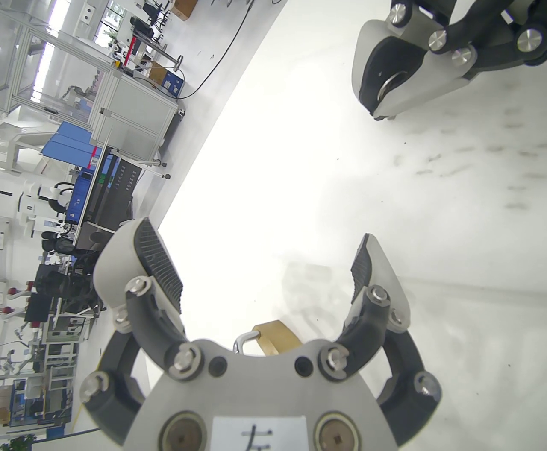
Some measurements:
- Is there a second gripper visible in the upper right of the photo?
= Yes, part of another gripper is visible in the upper right.
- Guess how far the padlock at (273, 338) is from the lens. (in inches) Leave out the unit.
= 6.3
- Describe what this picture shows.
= A robot gripper with two open fingers is over a white table with a brass padlock on it, while another gripper is at the upper right and a cluttered lab or workshop is in the background.
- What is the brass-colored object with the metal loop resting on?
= It is resting on the white tabletop.
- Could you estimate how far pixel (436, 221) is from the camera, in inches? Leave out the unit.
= 4.9
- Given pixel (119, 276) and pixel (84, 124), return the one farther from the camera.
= pixel (84, 124)
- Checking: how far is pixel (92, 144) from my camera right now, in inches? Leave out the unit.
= 93.2
